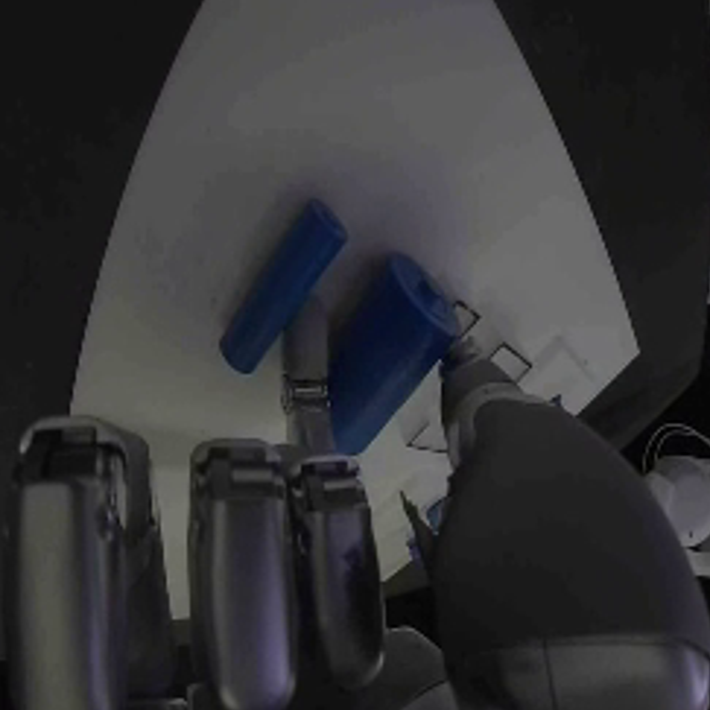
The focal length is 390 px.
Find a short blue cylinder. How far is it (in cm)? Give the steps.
Position in the image: (317, 232)
Endpoints: (228, 365), (332, 213)
Apparent span = √((332 − 228)² + (365 − 213)²) = 184 px
Actual span ≈ 5.1 cm
Distance from the camera = focal length × actual span ÷ apparent span = 390 × 5.1 ÷ 184 = 10.8 cm
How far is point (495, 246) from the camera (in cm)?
15.8
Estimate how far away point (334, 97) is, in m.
0.093
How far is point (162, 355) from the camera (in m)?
0.120
